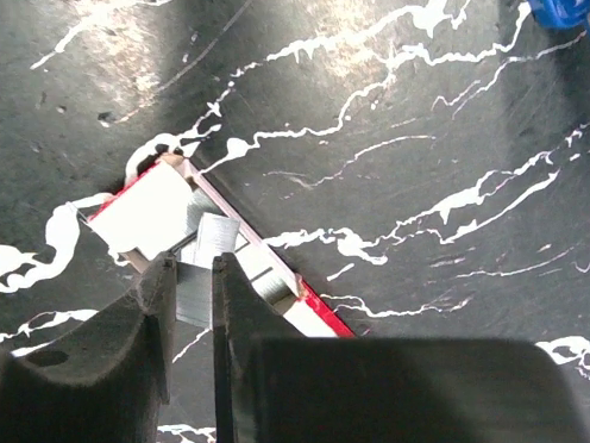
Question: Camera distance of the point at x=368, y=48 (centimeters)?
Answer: It's roughly 15.6 cm from the lens.

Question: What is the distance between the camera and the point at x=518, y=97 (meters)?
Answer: That's 0.170 m.

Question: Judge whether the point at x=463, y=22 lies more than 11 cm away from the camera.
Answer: Yes

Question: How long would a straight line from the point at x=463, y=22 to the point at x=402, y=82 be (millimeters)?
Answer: Roughly 23 mm.

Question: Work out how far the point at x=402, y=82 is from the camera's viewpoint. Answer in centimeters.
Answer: Roughly 16.3 cm from the viewpoint.

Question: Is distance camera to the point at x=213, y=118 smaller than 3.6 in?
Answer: No

